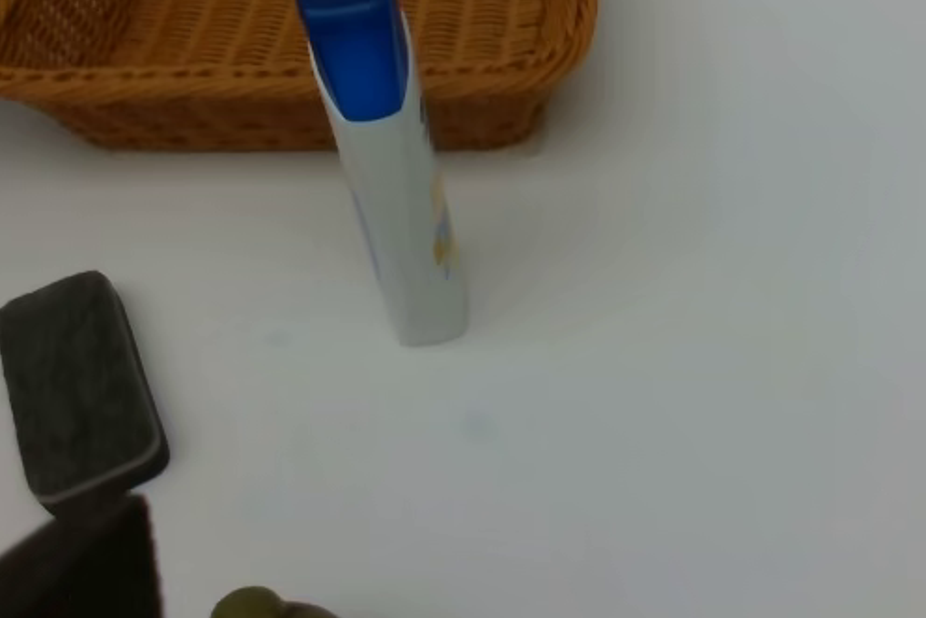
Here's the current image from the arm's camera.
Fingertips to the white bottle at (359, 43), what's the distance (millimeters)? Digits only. 263
